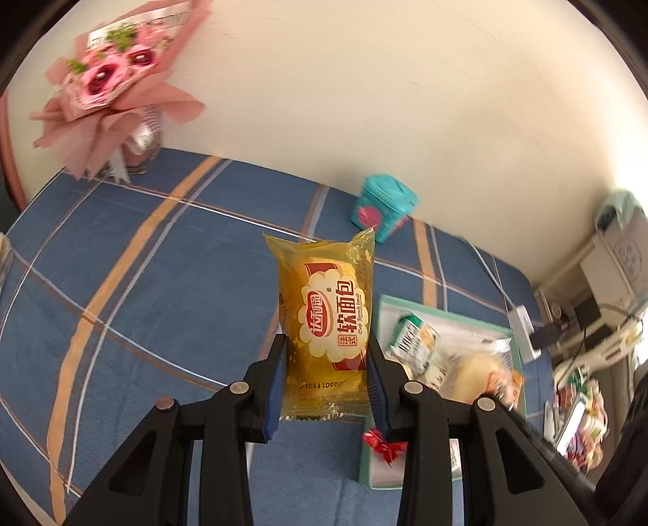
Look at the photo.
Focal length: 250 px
what is distance of the blue plaid cloth at (142, 283) to the camera
(A) 11.7 centimeters
(B) 24.7 centimeters
(C) 35.8 centimeters
(D) 17.0 centimeters
(B) 24.7 centimeters
Let me know the depth of the yellow soft-bread packet at (326, 308).
(A) 17.3 centimeters
(B) 11.1 centimeters
(B) 11.1 centimeters
How far from the blue plaid cloth at (142, 283) is the yellow soft-bread packet at (326, 308)?
(A) 16.5 centimeters
(B) 65.1 centimeters
(C) 41.2 centimeters
(D) 26.1 centimeters
(D) 26.1 centimeters
Estimate depth: point (155, 123).
(A) 26.1 centimeters
(B) 55.4 centimeters
(A) 26.1 centimeters
Quick one: depth of point (319, 131)?
(A) 38.2 centimeters
(B) 24.3 centimeters
(A) 38.2 centimeters
Report the depth value at point (383, 144).
(A) 79.8 centimeters
(B) 38.6 centimeters
(B) 38.6 centimeters
Could you tell me how far apart point (126, 208) and point (155, 123) really are?
(A) 3.0 centimeters
(B) 14.2 centimeters
(C) 6.5 centimeters
(B) 14.2 centimeters
If you measured from the camera, would point (374, 435) or point (499, 159) be closer?
(A) point (374, 435)
(B) point (499, 159)
(A) point (374, 435)
